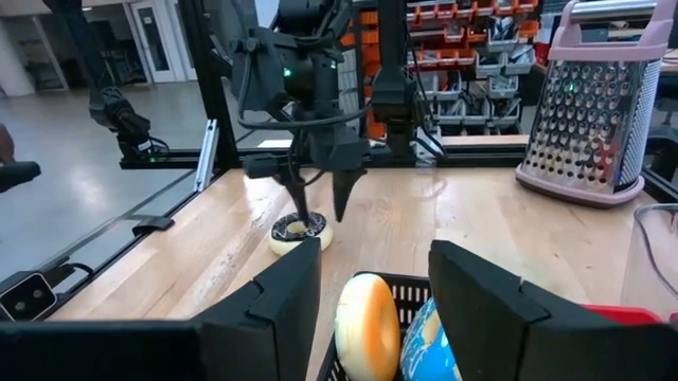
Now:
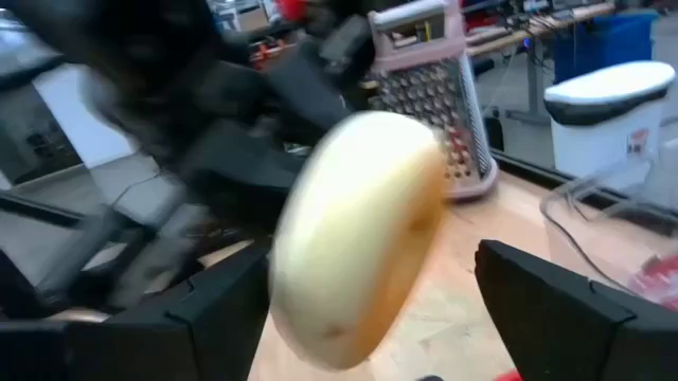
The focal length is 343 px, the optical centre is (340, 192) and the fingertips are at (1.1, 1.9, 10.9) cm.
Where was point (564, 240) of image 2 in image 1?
[641, 246]
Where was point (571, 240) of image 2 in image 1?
[647, 247]
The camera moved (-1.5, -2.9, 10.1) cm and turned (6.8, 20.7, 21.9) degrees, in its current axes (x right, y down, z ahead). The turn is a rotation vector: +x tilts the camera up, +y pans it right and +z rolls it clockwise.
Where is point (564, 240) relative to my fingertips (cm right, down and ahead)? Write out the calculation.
Match in image 1: (641, 246)
Lens distortion: small
Without the rotation = (641, 246) rotated by (-6.8, -20.7, -21.9) degrees = (477, 199)
Disparity in x = 477 - 564 = -87 px
Pixels from centre = 477 - 340 = 137 px
Depth = (focal length × move right - pixels from centre × move ahead) / disparity = (343 × (-1.5) - 137 × 10.1) / (-87) = (-514.5 - 1383.7) / (-87) = -1898.2 / (-87) = 21.8 cm
Right of the camera = (x - centre x) × depth / focal length = (564 - 340) × 21.8 / 343 = 14.2 cm
Down from the camera = (y - centre y) × depth / focal length = (240 - 192) × 21.8 / 343 = 3.1 cm
From the fingertips = (right, down, depth) - fingertips = (14.2, 3.1, 21.8) - (1.1, 1.9, 10.9) = (13.1, 1.2, 10.9) cm
If I closed now, would that point be between the fingertips? no
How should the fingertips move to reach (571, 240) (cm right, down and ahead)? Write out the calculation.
Match in image 1: (647, 247)
Lens distortion: small
Without the rotation = (647, 247) rotated by (-6.8, -20.7, -21.9) degrees = (481, 198)
Disparity in x = 481 - 571 = -90 px
Pixels from centre = 481 - 340 = 141 px
Depth = (focal length × move right - pixels from centre × move ahead) / disparity = (343 × (-1.5) - 141 × 10.1) / (-90) = (-514.5 - 1424.1) / (-90) = -1938.6 / (-90) = 21.5 cm
Right of the camera ≈ 14.7 cm
Down from the camera ≈ 3.1 cm
From the fingertips = (right, down, depth) - fingertips = (14.7, 3.1, 21.5) - (1.1, 1.9, 10.9) = (13.6, 1.2, 10.6) cm
If I closed now, would that point be between the fingertips? no
